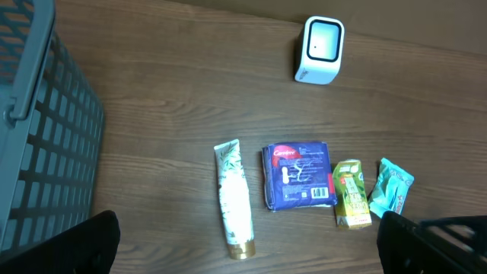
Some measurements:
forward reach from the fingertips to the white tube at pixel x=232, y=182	0.297 m.
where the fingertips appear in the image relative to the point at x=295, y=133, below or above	Below.
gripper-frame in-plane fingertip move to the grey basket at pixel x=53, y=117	Left 0.218 m; down 0.030 m.
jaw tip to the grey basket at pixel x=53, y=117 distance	0.291 m.
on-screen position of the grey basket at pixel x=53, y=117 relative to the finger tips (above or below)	Above.
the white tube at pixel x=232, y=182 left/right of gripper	Left.
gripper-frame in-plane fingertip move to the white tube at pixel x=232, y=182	Left 0.023 m; down 0.197 m.
